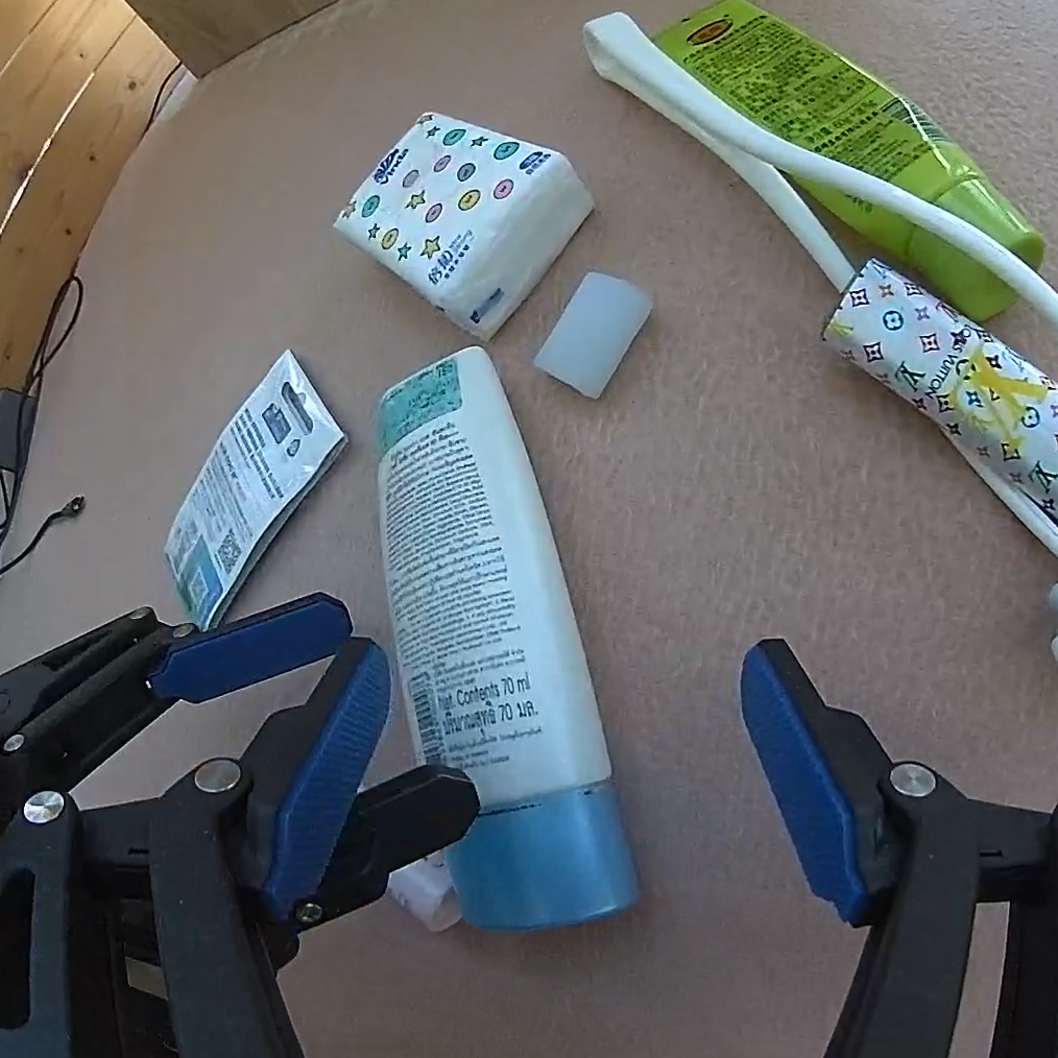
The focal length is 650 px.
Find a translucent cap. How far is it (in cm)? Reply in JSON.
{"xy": [594, 332], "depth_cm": 15.5}
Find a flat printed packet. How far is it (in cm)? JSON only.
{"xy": [253, 478], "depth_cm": 21.0}
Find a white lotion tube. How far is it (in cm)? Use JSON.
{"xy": [482, 593], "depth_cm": 13.6}
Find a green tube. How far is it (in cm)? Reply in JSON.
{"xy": [842, 113], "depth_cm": 13.8}
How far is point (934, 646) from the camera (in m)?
0.113
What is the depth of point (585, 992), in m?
0.123
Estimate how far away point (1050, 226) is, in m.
0.117
